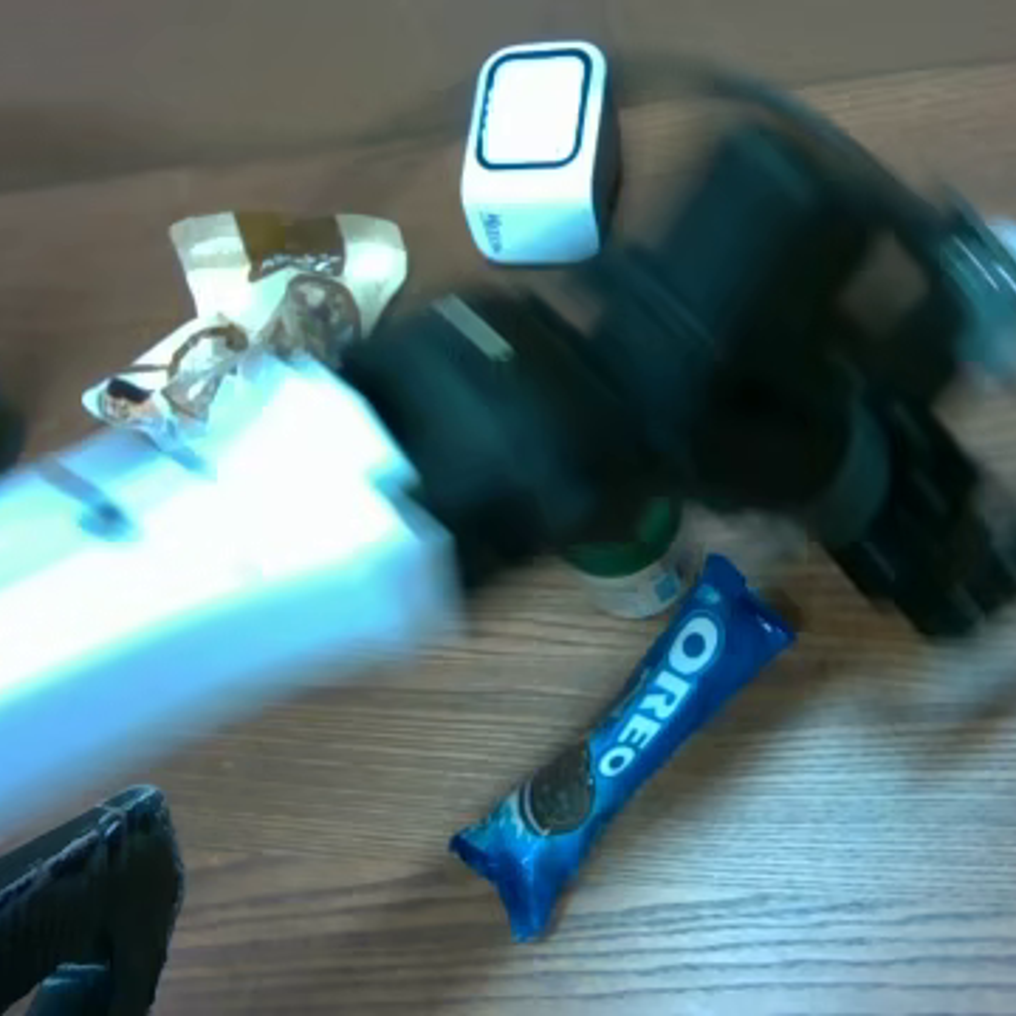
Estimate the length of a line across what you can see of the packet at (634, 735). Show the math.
Real size: about 17.9 cm
Edges: (496, 887), (758, 599)
Apparent size = sqrt((758 - 496)^2 + (887 - 599)^2) = 389 px
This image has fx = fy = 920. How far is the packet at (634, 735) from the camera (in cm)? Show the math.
Distance from the camera = focal length * real size / apparent size = 920 * 17.9 / 389 = 42.3 cm
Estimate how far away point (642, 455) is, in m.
0.25
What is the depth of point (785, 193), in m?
0.23
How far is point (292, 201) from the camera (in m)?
0.72
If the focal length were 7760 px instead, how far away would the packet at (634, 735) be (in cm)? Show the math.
Distance from the camera = focal length * real size / apparent size = 7760 * 17.9 / 389 = 357.1 cm
